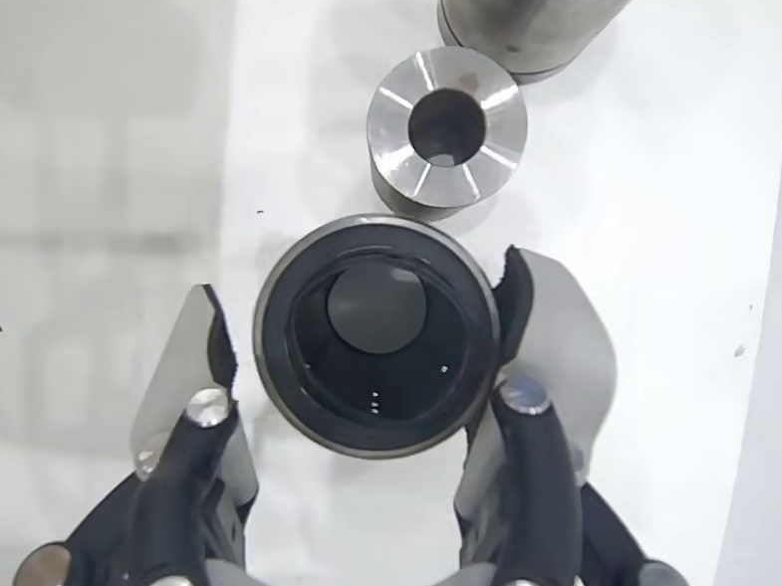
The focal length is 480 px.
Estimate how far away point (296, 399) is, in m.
0.104
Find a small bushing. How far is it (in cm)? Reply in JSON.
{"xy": [445, 131], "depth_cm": 11.5}
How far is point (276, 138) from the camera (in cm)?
16.2
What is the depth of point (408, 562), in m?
0.170
